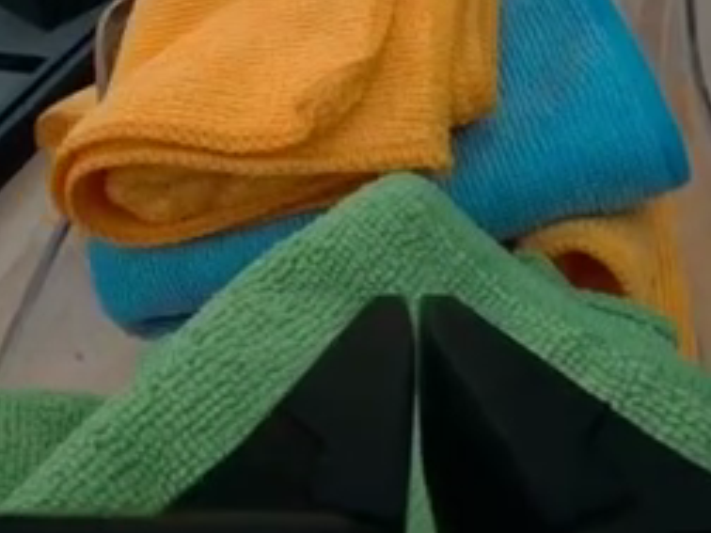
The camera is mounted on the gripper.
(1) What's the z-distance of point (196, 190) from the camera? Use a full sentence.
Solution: From where the picture was taken, point (196, 190) is about 20.8 centimetres away.
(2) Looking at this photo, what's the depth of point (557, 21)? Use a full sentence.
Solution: The photo places point (557, 21) at a depth of 23.2 centimetres.
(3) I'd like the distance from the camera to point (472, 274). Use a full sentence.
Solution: In camera coordinates, point (472, 274) has a depth of 15.9 centimetres.
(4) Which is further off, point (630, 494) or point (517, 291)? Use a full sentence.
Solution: In this photo, of point (630, 494) and point (517, 291), the more distant one is point (517, 291).
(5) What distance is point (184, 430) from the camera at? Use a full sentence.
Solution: The distance from the camera to point (184, 430) is 14.4 centimetres.
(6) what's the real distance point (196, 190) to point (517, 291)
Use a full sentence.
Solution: Point (196, 190) and point (517, 291) sit about 8.5 centimetres from each other.
